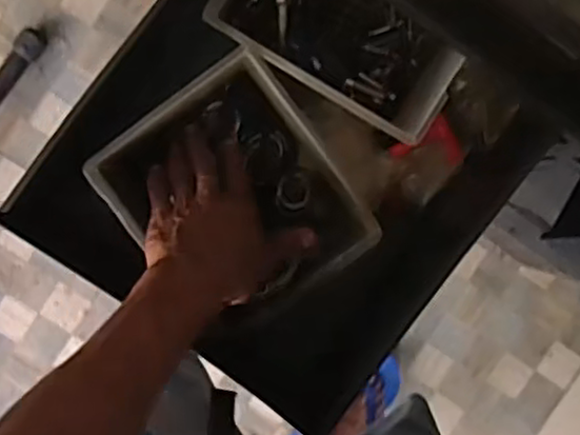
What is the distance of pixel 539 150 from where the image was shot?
1.802 feet

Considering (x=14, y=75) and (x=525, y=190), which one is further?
(x=14, y=75)

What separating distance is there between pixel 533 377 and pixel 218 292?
987 mm

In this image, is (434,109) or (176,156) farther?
(176,156)

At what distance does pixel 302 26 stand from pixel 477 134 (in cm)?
18.3

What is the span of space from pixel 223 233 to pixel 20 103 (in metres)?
0.780

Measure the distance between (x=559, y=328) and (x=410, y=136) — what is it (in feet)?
2.926

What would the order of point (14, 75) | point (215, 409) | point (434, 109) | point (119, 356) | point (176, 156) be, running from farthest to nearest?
point (14, 75)
point (215, 409)
point (176, 156)
point (434, 109)
point (119, 356)

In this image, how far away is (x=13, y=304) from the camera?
121.9cm

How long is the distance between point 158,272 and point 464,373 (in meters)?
0.959

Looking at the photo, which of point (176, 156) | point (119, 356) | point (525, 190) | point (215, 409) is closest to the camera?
point (119, 356)

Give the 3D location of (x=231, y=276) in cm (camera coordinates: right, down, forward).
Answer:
(-4.3, 4.3, 52.2)

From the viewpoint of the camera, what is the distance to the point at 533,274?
131.1 centimetres

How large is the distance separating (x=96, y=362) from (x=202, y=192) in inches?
7.55

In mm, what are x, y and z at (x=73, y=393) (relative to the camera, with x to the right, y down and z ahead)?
(-118, 95, 387)

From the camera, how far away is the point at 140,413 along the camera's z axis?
0.434 m

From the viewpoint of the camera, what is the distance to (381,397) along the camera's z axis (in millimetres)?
1259

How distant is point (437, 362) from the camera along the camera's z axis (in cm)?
131.5

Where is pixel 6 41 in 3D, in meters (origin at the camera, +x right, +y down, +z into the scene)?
(-0.474, -0.294, 1.160)

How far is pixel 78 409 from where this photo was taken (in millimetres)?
389

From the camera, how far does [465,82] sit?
0.627 m

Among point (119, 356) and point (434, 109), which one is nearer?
point (119, 356)

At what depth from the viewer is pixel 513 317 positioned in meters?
1.327
